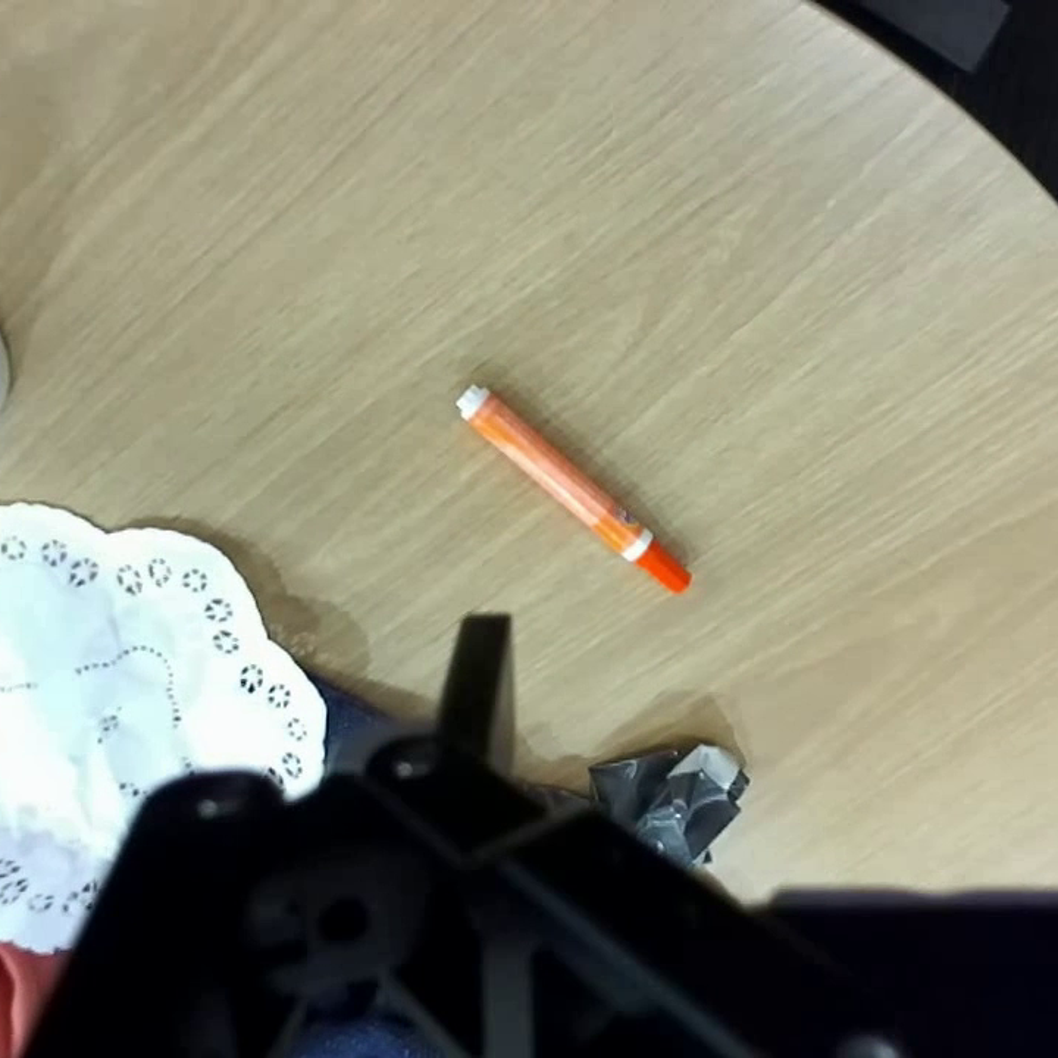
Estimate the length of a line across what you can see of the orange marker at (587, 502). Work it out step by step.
Physical size ~ 13.2 cm
Edge pixels: (465, 394), (685, 588)
Size in pixels = sqrt((685 - 465)**2 + (588 - 394)**2) = 293 px
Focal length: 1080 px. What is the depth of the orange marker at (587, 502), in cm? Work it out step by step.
Distance from the camera = focal length * physical size / size in pixels = 1080 * 13.2 / 293 = 48.7 cm
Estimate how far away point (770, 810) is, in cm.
55.3
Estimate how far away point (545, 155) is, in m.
0.435
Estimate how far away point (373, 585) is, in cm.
50.0
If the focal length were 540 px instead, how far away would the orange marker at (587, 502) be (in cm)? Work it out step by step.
Distance from the camera = focal length * physical size / size in pixels = 540 * 13.2 / 293 = 24.3 cm
